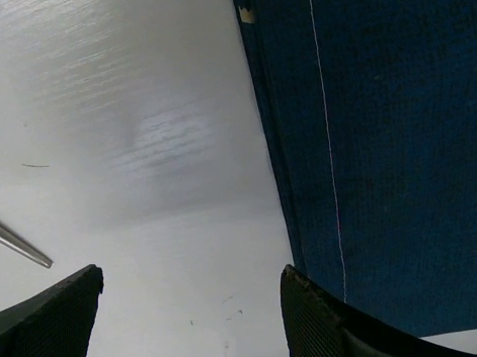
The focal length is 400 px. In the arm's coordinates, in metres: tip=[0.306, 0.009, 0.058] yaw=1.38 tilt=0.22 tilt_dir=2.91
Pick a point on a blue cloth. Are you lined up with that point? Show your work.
Blue cloth: at (424, 61)
Where the gripper would land: (190, 200)
Error right in the image: about 0.086 m
Error up in the image: about 0.065 m
Image right, in the arm's axes = (cos(yaw), sin(yaw)) = (cos(1.38), sin(1.38)) = (0.190, 0.982)
Image up, in the arm's axes = (-sin(yaw), cos(yaw)) = (-0.982, 0.190)
Move = error right * image right + error up * image up = 0.086 * (0.190, 0.982) + 0.065 * (-0.982, 0.190) = (-0.047, 0.097) m
New position = tip + move = (0.306, 0.009) + (-0.047, 0.097) = (0.259, 0.106) m
Distance to move = sqrt((-0.047)^2 + 0.097^2) = 0.108 m
Lined up (within 0.02 m)? 0.108 >= 0.02, so no
